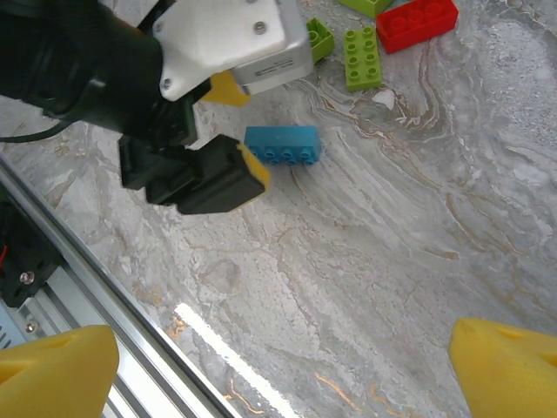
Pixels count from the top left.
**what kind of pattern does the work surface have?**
It has a grey marbled pattern with wavy brownish veins.

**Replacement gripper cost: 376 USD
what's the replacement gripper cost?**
376 USD

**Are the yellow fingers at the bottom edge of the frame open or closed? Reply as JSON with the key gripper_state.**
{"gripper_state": "open"}

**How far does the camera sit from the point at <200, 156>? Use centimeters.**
19.9

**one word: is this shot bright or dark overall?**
Bright

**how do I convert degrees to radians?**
Multiply the degrees by pi and divide by 180.

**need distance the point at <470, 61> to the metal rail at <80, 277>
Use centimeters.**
42.7

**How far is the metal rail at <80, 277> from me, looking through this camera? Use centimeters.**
34.3

